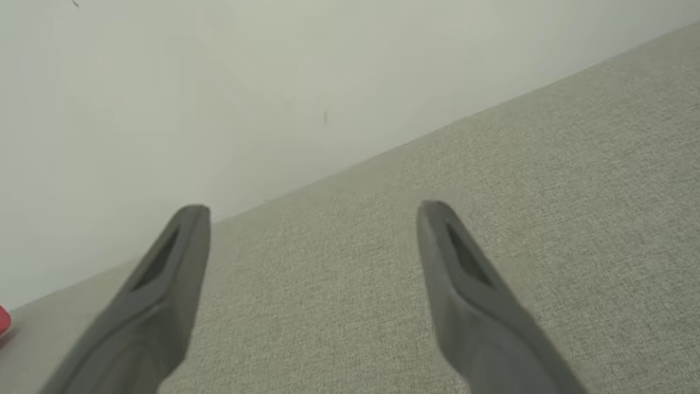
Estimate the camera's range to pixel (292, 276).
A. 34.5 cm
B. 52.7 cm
A. 34.5 cm
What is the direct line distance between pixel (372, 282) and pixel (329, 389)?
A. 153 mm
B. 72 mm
B. 72 mm
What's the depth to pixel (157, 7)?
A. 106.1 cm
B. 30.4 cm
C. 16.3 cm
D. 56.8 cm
D. 56.8 cm
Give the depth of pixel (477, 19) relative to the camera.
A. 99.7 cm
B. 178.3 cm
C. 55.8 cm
C. 55.8 cm
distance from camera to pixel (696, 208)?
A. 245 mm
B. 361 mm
A. 245 mm
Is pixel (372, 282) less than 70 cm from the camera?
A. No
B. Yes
B. Yes
